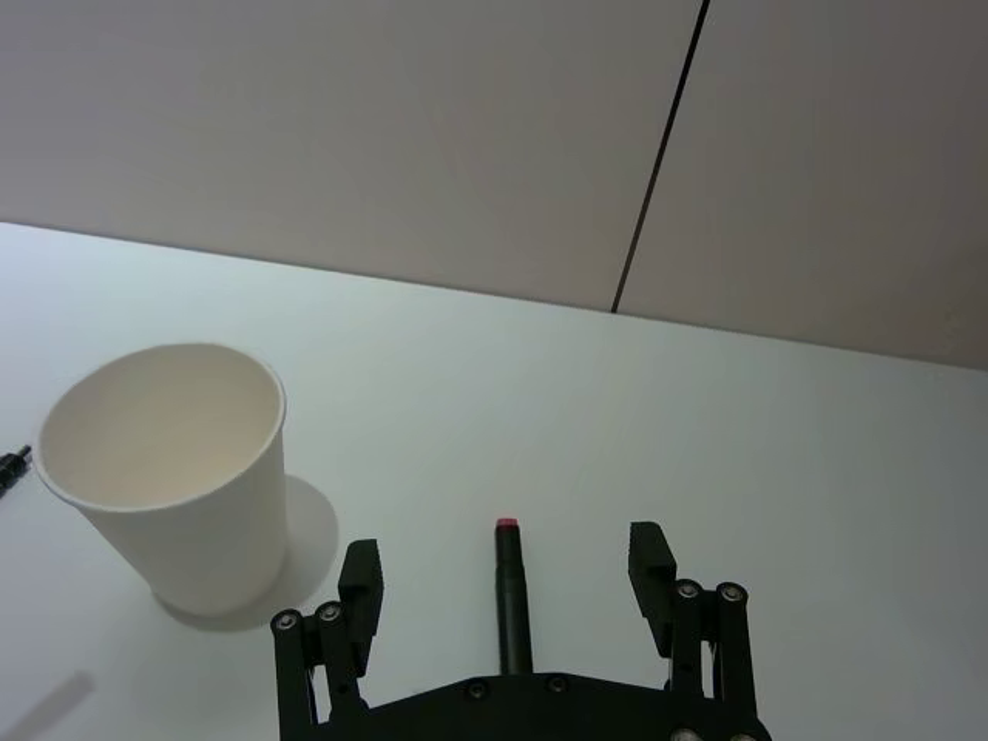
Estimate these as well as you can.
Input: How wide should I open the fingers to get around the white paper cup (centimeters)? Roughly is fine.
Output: 9 centimetres.
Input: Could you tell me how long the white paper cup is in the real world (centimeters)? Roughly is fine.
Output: 12 centimetres.
